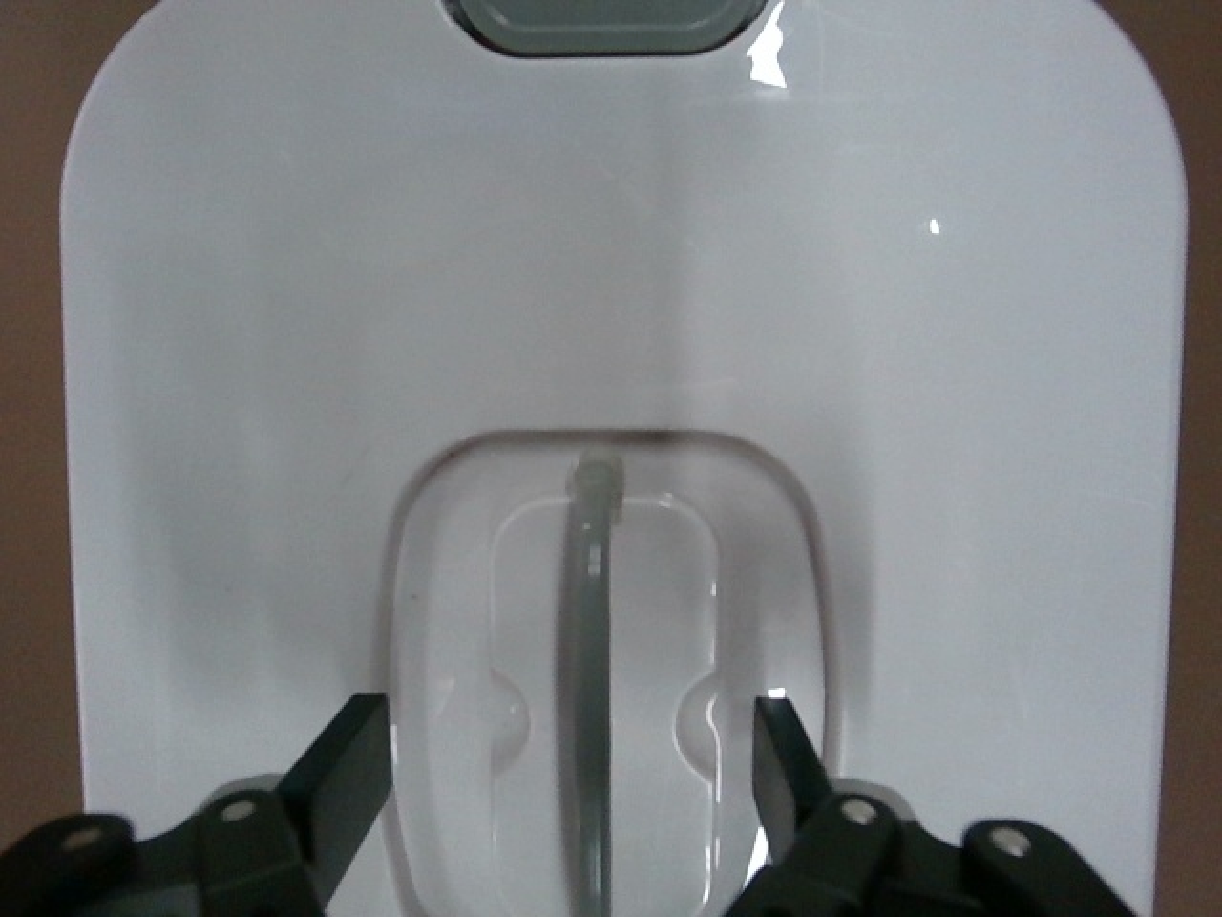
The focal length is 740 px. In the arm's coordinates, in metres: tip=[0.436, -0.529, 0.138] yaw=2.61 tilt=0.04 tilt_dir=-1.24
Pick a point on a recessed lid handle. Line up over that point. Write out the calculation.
Recessed lid handle: at (589, 631)
Where the gripper would land: (570, 746)
Error right in the image ≈ 0.006 m
Error up in the image ≈ 0.028 m
Image right, in the arm's axes = (cos(yaw), sin(yaw)) = (cos(2.61), sin(2.61)) = (-0.862, 0.507)
Image up, in the arm's axes = (-sin(yaw), cos(yaw)) = (-0.507, -0.862)
Move = error right × image right + error up × image up = 0.006 × (-0.862, 0.507) + 0.028 × (-0.507, -0.862) = (-0.019, -0.021) m
New position = tip + move = (0.436, -0.529) + (-0.019, -0.021) = (0.417, -0.550) m
Distance to move = √((-0.019)² + (-0.021)²) = 0.028 m
Lined up before the move (within 0.02 m)? 0.028 ≥ 0.02, so no
